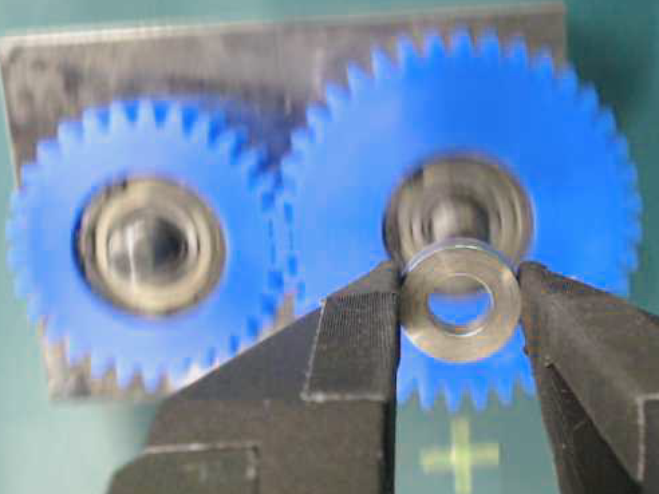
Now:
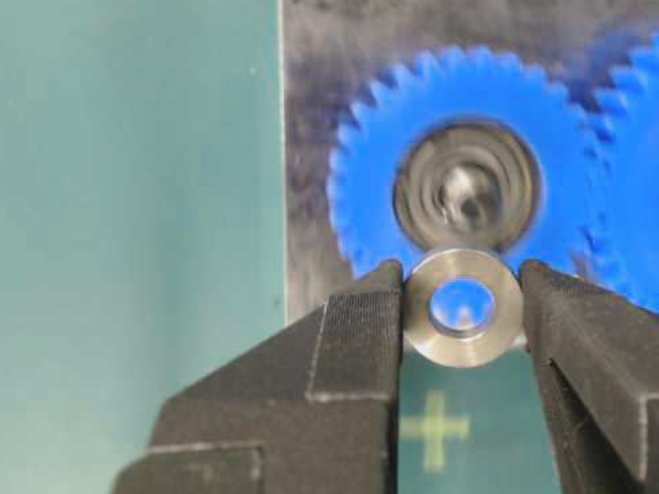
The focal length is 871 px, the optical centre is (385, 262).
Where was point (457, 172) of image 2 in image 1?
[130, 227]
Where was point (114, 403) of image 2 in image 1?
out of view
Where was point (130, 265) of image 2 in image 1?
out of view
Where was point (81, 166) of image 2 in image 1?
out of view
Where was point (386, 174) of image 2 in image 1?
[65, 234]
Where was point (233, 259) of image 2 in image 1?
[15, 315]
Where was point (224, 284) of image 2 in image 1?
[9, 341]
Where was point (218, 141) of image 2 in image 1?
out of view
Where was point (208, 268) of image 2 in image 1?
out of view
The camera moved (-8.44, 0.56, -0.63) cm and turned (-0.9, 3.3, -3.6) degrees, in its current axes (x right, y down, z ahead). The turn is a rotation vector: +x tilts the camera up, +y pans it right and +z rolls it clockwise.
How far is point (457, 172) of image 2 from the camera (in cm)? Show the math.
Same point in image 1: (130, 227)
Lens distortion: small
Corrected for the turn = (130, 227) rotated by (0.9, -3.3, 3.6) degrees = (78, 195)
Shift in x = 78 - 457 = -379 px
Pixels from centre = 78 - 385 = -307 px
Depth = (focal length · move right - pixels from centre · move ahead) / shift = (871 · (-8.44) - (-307) · (-0.63)) / (-379) = (-7351.24 - 193.41) / (-379) = -7544.65 / (-379) = 19.9 cm
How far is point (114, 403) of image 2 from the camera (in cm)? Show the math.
Same point in image 1: out of view, so can't triangulate
Estimated depth ≈ 27.9 cm
